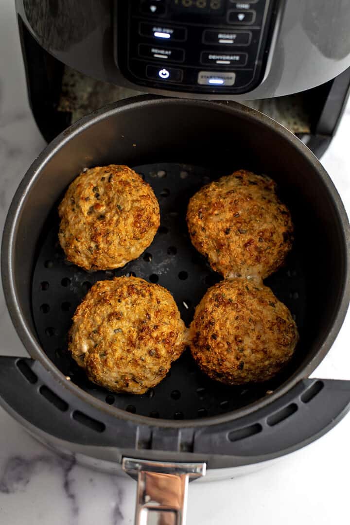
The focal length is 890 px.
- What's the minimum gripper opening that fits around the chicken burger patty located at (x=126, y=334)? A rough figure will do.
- Around 8 cm across.
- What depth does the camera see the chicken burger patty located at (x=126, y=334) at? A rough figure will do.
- 64 cm from the camera.
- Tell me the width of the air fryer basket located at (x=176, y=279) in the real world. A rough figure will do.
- 22 cm
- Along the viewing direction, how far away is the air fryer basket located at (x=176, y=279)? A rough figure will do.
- I'd say 70 cm.
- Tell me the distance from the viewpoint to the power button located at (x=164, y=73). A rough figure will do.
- Around 56 cm.
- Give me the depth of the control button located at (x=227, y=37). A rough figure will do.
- It's 54 cm away.
